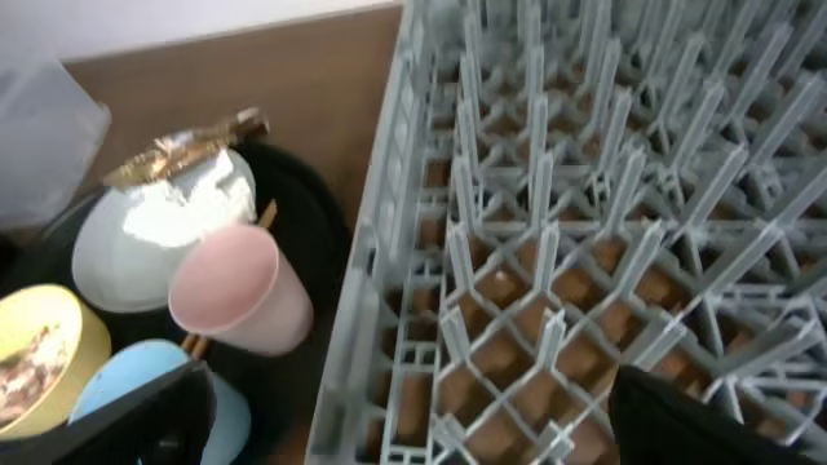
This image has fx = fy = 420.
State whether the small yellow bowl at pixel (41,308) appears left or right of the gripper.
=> Left.
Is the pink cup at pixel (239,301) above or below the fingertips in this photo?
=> Above.
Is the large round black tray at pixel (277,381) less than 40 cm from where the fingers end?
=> Yes.
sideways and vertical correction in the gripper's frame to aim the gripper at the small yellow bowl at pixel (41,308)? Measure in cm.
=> Left by 32.3 cm, down by 14.1 cm.
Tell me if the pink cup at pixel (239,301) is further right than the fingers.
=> No.
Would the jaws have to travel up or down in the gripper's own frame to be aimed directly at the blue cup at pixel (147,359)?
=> Down.
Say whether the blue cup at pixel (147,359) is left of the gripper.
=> Yes.
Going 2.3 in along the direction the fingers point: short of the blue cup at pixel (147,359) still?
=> Yes.
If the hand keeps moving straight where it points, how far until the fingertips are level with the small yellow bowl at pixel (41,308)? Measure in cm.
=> 22.9 cm.
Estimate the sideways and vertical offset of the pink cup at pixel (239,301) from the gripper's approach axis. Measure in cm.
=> Left by 12.6 cm, down by 10.4 cm.
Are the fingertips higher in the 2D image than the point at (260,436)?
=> Yes.
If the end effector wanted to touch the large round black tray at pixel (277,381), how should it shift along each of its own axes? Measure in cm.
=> Left by 10.2 cm, down by 16.6 cm, forward by 17.0 cm.
